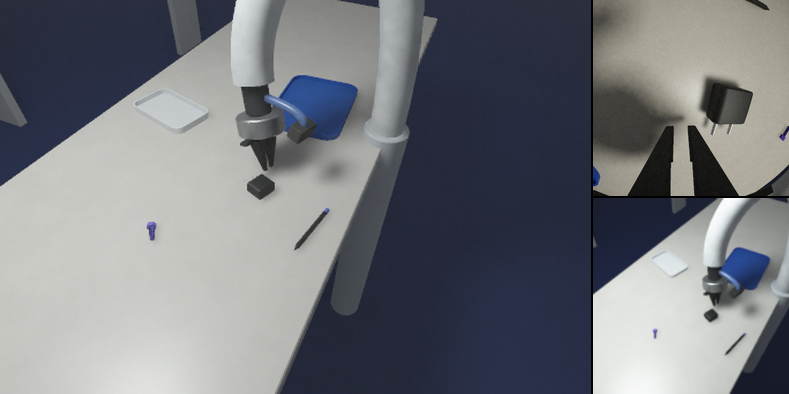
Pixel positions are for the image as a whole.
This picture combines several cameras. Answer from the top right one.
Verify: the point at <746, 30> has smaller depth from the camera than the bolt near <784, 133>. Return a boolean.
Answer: True
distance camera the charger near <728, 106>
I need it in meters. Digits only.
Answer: 0.087
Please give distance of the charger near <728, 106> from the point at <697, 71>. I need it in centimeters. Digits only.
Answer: 3.8
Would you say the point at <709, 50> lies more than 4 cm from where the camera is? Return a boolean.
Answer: True
